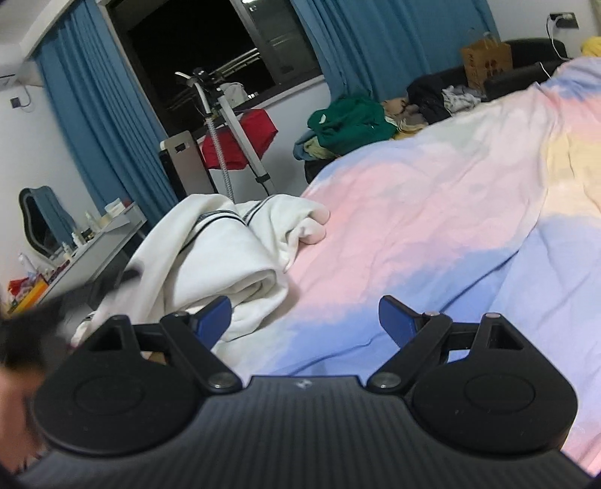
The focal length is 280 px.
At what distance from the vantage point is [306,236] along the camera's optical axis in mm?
460

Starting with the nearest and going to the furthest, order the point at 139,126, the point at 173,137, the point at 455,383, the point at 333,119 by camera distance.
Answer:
the point at 455,383 < the point at 173,137 < the point at 333,119 < the point at 139,126

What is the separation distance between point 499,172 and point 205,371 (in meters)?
0.50

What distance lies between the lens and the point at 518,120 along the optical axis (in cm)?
45.5

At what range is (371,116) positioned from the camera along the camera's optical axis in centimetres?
132.6

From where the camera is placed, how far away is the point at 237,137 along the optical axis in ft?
3.75

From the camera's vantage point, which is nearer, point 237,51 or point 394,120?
point 394,120

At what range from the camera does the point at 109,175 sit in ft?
5.79

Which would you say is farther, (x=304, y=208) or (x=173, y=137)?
(x=173, y=137)

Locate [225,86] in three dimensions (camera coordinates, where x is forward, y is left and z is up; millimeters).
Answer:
(2136, 708, 1301)

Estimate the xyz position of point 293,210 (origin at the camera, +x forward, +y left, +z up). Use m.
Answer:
(0.481, 0.023, 0.042)

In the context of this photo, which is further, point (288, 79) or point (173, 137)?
point (288, 79)

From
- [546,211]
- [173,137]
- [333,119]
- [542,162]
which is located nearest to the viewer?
[546,211]

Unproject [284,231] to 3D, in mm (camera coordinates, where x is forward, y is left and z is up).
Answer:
(476, 37, 6)

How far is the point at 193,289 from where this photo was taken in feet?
1.11

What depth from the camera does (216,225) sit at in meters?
0.39

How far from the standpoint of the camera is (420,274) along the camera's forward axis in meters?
0.30

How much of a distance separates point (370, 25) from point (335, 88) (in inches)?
19.66

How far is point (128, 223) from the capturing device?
1.62 meters

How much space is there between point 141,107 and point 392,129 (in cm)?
163.5

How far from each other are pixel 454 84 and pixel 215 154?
155.9cm

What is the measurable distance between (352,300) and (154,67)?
92.57 inches

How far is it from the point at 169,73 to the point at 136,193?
0.99 metres
